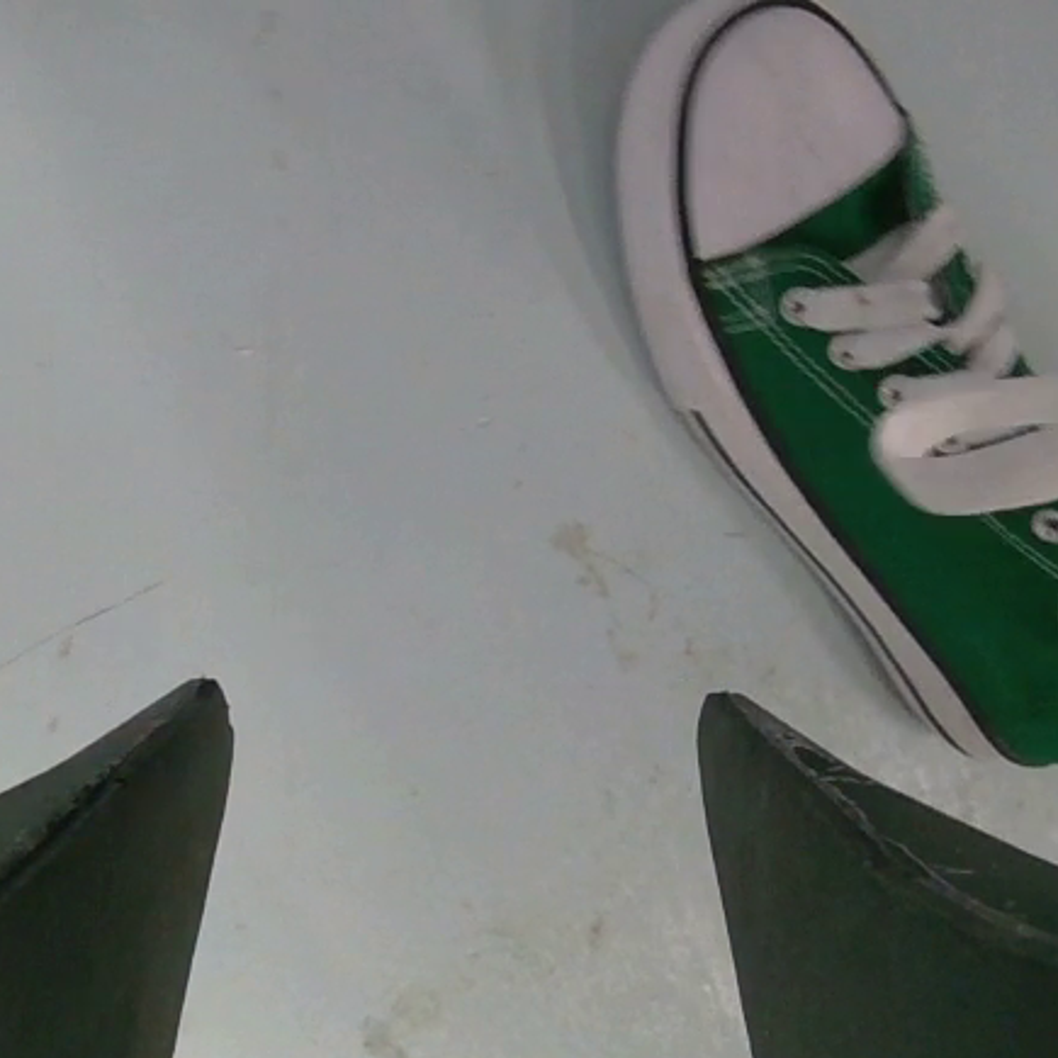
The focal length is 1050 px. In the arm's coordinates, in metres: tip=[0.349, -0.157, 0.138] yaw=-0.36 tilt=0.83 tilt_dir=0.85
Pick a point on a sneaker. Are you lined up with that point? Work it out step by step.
Sneaker: pixel (784, 212)
Spot straight below the gripper: (282, 599)
Error right in the image ~ 0.123 m
Error up in the image ~ 0.097 m
Image right, in the arm's axes = (cos(yaw), sin(yaw)) = (cos(-0.36), sin(-0.36)) = (0.936, -0.352)
Image up, in the arm's axes = (-sin(yaw), cos(yaw)) = (0.352, 0.936)
Move = error right * image right + error up * image up = 0.123 * (0.936, -0.352) + 0.097 * (0.352, 0.936) = (0.149, 0.047) m
Target = tip + move = (0.349, -0.157) + (0.149, 0.047) = (0.498, -0.110) m
Distance to move = sqrt(0.149**2 + 0.047**2) = 0.156 m
Lined up (within 0.02 m)? 0.156 >= 0.02, so no
